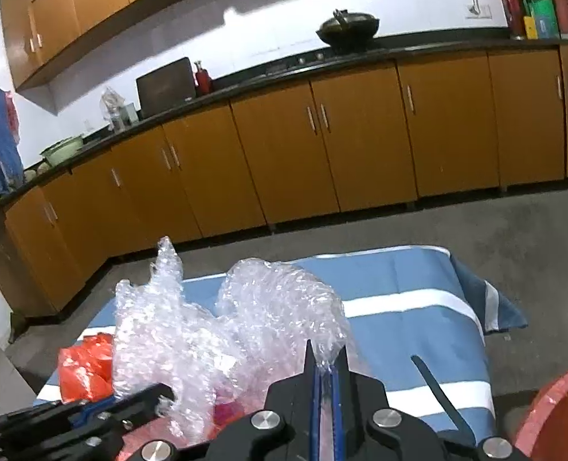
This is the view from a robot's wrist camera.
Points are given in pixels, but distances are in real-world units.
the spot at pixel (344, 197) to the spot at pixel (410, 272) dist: 1.27 m
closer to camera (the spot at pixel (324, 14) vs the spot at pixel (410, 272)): the spot at pixel (410, 272)
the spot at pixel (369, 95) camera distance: 1.40 m
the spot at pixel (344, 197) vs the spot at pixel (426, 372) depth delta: 1.38 m
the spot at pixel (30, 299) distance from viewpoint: 1.62 m
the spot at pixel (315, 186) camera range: 1.64 m
